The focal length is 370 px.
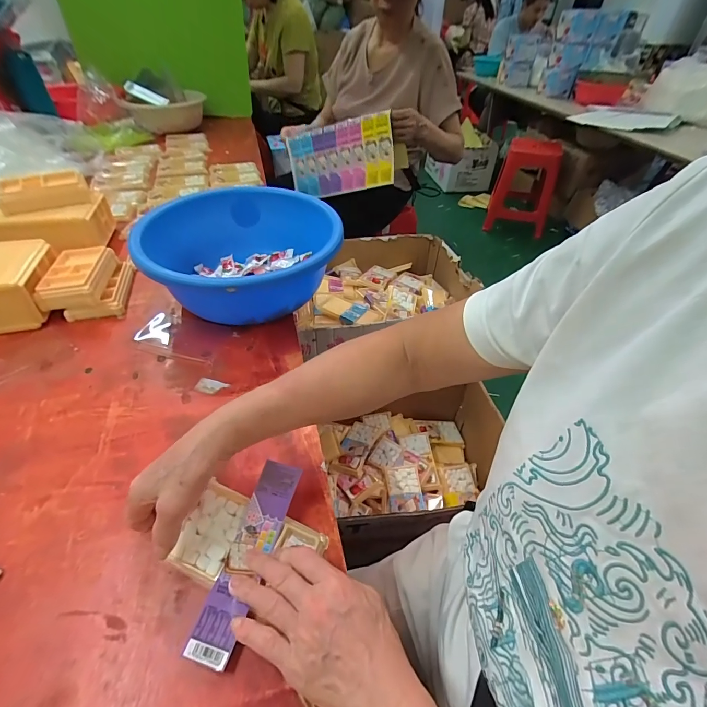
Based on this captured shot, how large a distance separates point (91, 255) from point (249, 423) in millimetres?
518

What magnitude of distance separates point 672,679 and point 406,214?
1.432 metres

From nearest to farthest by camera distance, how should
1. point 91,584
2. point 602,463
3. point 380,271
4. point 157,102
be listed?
point 602,463 → point 91,584 → point 380,271 → point 157,102

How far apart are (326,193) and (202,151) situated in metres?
0.430

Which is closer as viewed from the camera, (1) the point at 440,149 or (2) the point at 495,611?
(2) the point at 495,611

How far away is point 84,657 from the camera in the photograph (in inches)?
11.71

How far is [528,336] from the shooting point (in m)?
0.271

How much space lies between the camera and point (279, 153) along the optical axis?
5.646ft

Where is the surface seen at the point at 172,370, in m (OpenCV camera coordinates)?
(-0.257, 0.024, 0.524)

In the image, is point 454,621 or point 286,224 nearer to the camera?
point 454,621

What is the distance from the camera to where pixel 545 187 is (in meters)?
2.114

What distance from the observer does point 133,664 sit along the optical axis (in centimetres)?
29.5

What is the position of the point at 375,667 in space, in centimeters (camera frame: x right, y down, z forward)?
(1.6, 22.2, 26.2)

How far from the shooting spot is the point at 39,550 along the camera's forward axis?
1.156ft

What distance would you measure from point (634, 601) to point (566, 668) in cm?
6.0

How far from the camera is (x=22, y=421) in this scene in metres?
0.458

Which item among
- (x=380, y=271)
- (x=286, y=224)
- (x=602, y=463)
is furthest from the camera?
(x=380, y=271)

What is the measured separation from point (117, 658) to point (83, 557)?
98mm

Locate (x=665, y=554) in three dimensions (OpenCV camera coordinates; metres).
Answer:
(0.149, 0.096, 0.177)

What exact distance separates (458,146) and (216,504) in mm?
1232

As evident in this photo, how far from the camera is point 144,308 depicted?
0.629 m

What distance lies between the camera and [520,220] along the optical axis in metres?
2.253
